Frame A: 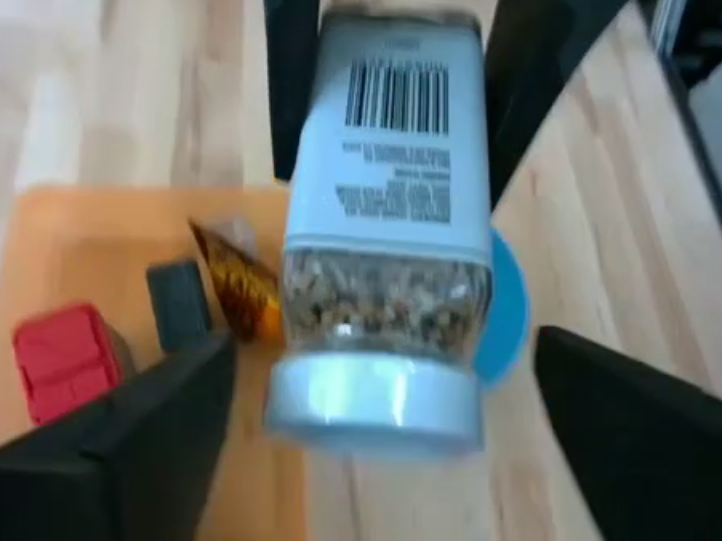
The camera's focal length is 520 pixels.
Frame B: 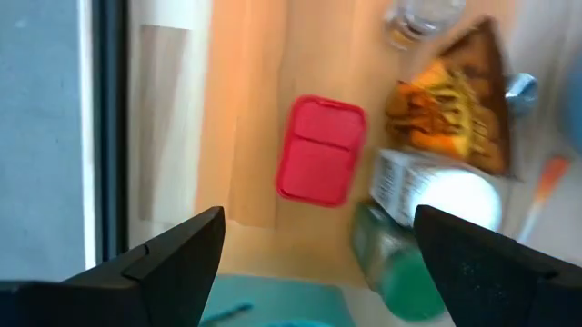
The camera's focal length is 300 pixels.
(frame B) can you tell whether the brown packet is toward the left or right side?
Right.
